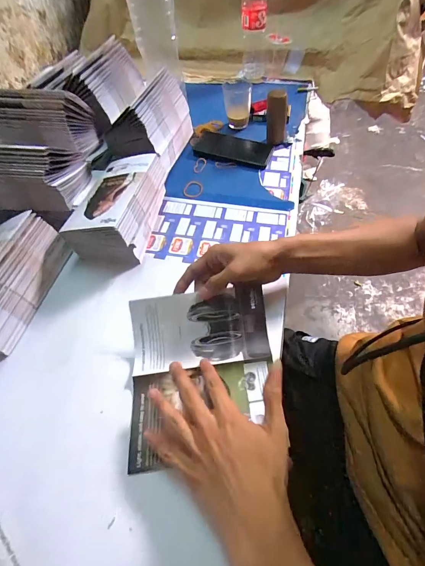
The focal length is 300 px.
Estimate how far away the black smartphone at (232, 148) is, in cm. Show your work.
Edge pixels: (193, 142), (269, 156)
Actual size across the line of sight ~ 17.3 cm
Apparent size = sqrt((269 - 193)**2 + (156 - 142)**2) = 77 px
Distance from the camera = focal length * actual size / apparent size = 300 * 17.3 / 77 = 67.4 cm
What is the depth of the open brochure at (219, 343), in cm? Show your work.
Edge pixels: (159, 297), (159, 470)
Actual size across the line of sight ~ 20.9 cm
Apparent size = 470 - 297 = 173 px
Distance from the camera = focal length * actual size / apparent size = 300 * 20.9 / 173 = 36.2 cm
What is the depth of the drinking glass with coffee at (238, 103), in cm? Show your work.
Edge pixels: (237, 81), (237, 130)
Actual size across the line of sight ~ 11.4 cm
Apparent size = 130 - 81 = 49 px
Distance from the camera = focal length * actual size / apparent size = 300 * 11.4 / 49 = 69.8 cm
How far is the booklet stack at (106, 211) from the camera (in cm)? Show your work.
Edge pixels: (146, 154), (106, 264)
Actual size across the line of sight ~ 19.4 cm
Apparent size = sqrt((146 - 106)**2 + (264 - 154)**2) = 117 px
Distance from the camera = focal length * actual size / apparent size = 300 * 19.4 / 117 = 49.7 cm
